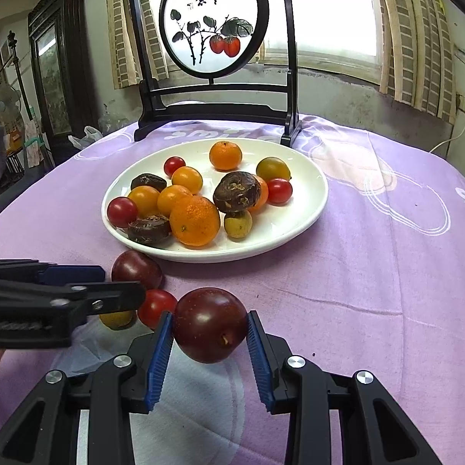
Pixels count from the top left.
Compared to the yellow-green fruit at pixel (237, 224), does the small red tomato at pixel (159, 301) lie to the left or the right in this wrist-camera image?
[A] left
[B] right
[A]
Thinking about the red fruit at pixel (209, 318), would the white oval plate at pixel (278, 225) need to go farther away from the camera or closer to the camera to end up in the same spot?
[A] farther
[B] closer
[B]
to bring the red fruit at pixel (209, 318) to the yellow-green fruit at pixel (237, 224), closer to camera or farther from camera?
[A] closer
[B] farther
[B]
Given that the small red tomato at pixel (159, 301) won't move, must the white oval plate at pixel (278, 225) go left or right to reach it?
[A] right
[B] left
[B]
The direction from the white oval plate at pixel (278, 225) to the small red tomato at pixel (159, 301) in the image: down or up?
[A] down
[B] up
[A]
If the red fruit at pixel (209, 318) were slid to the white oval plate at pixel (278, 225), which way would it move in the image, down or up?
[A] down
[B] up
[B]
